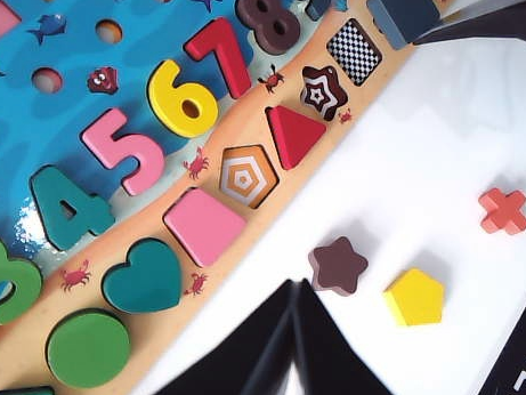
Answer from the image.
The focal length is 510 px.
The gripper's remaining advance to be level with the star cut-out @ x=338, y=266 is 138mm.
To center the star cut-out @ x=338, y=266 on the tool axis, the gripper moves 9mm to the right and 78mm down.
